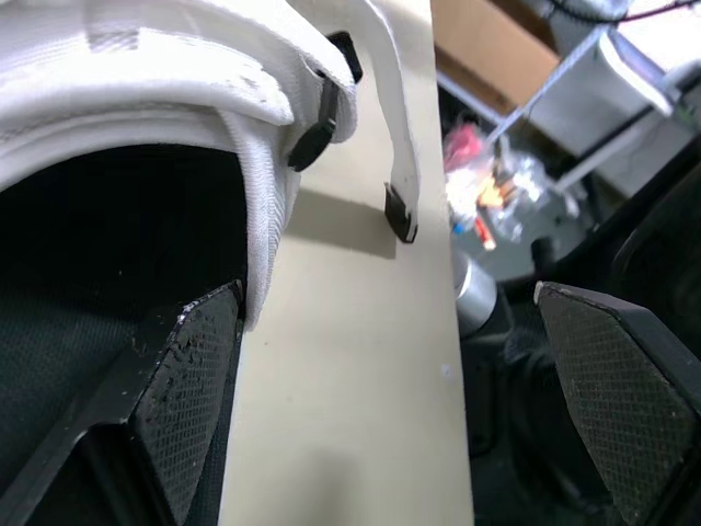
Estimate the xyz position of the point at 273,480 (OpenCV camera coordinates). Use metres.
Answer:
(-0.019, 0.053, 0.104)

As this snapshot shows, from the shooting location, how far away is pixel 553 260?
1.794ft

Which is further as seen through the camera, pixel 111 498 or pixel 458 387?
pixel 458 387

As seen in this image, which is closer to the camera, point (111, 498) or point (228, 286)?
point (111, 498)

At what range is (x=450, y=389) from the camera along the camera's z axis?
0.150 m

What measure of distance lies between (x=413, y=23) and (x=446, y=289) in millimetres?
219

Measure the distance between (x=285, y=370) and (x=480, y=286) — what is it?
27.8 cm

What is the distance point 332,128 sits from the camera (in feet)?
0.313

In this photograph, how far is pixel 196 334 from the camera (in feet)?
0.244

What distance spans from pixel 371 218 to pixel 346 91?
8.4cm

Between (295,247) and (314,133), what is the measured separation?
0.058 metres

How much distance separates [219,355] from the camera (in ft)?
0.286

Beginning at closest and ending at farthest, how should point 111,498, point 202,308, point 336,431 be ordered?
point 111,498 → point 202,308 → point 336,431

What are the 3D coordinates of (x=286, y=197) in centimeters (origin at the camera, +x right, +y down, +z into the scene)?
(-1.6, -1.6, 10.5)

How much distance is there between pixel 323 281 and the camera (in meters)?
0.145

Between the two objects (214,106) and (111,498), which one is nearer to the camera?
(111,498)

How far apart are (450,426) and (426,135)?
150 millimetres

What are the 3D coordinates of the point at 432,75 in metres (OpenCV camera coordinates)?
(0.051, -0.120, 0.274)

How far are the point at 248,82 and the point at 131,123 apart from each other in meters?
0.022

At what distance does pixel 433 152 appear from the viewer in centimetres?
22.3

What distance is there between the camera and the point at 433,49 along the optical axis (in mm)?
295

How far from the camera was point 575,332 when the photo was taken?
0.287ft

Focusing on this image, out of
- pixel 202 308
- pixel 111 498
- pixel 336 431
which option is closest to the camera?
pixel 111 498
